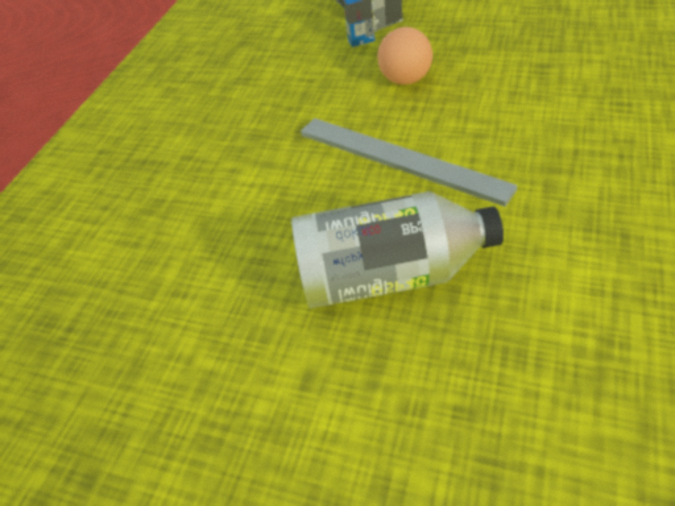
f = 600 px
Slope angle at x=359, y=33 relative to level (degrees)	90
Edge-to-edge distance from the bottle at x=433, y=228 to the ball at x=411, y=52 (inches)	7.9
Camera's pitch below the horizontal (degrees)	49
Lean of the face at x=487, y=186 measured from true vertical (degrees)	89
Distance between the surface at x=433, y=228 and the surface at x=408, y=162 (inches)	5.9
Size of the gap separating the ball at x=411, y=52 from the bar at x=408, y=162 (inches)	3.1
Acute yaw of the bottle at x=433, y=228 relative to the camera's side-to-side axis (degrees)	8
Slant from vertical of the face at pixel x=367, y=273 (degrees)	21
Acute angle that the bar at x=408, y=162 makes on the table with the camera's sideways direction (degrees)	35
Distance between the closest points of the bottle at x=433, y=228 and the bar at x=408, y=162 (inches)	1.9
